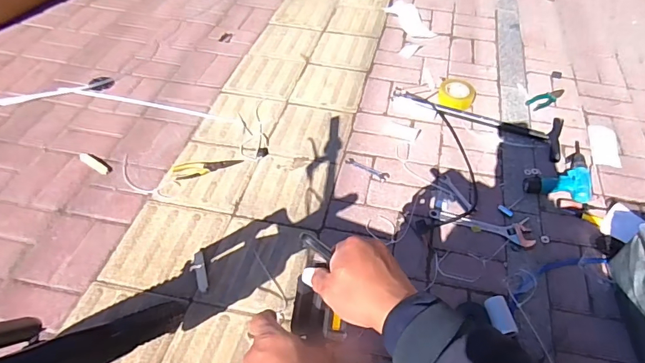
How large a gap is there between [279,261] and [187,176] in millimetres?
393

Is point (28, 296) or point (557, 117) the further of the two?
point (557, 117)

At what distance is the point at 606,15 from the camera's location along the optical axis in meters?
1.779

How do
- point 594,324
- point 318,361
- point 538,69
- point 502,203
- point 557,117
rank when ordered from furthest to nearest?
point 538,69, point 557,117, point 502,203, point 594,324, point 318,361

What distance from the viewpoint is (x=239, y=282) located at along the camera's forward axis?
41.68 inches

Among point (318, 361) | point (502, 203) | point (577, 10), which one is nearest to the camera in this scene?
point (318, 361)

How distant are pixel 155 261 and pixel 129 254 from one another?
71 mm

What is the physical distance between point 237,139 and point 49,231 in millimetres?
537

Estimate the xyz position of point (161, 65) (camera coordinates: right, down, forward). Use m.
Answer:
(-0.573, -0.421, 1.588)

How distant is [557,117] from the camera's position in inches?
54.36

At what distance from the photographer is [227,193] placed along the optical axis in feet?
4.017

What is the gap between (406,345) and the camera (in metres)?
0.366

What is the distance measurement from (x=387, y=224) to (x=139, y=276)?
2.059 feet

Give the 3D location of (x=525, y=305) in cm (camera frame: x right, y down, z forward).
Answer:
(49.2, 30.0, 97.7)

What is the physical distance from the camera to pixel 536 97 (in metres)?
1.449

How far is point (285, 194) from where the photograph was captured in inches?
47.83

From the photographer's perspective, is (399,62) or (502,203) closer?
(502,203)

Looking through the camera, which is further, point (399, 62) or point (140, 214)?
point (399, 62)

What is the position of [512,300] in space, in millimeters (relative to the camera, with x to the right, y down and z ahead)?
(462, 288, 986)

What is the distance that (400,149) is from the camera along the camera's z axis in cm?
131.6

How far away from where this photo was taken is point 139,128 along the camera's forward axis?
1.395m

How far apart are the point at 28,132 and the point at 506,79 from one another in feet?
5.253

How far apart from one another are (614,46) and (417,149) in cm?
107.8
